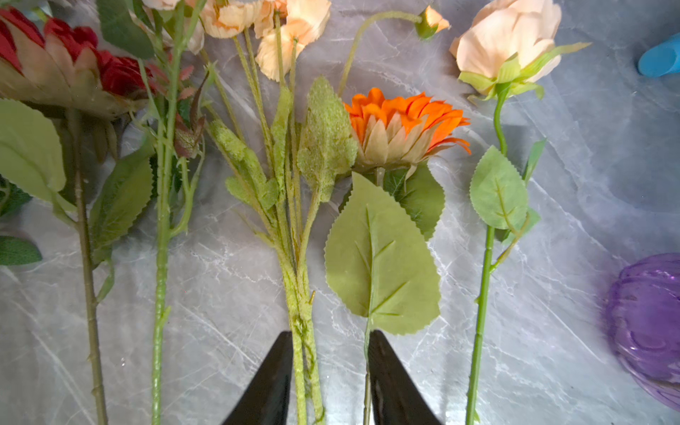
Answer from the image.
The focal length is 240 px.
- camera-to-point (x=307, y=388) distance (centimetres): 16.4
- point (x=271, y=381) camera depth (centimetres): 6.7
- distance from camera to point (x=499, y=395) (centimetres): 17.8
- point (x=162, y=50) range from camera (centimetres): 14.4
- camera depth of point (x=69, y=109) (centimetres): 15.0
